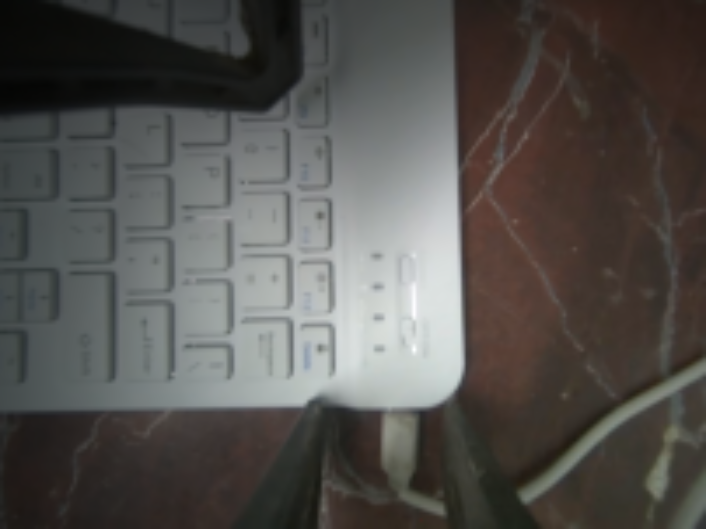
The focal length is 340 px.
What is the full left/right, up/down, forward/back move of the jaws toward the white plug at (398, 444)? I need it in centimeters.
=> Right: 0.5 centimeters, down: 0.5 centimeters, back: 0.4 centimeters.
